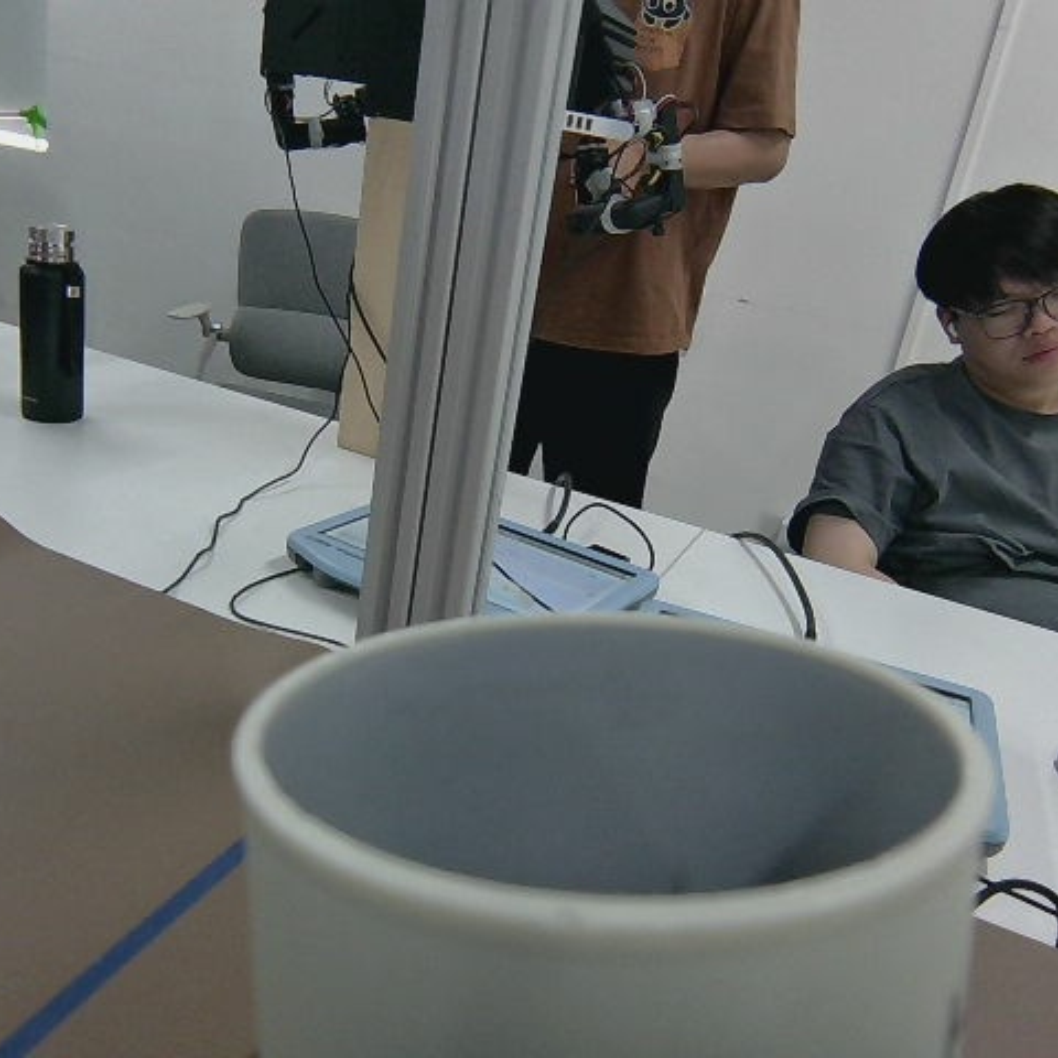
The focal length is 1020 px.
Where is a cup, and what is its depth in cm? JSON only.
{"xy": [609, 836], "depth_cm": 15.6}
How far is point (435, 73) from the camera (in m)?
0.449
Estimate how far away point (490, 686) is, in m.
0.153
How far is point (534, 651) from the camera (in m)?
0.153
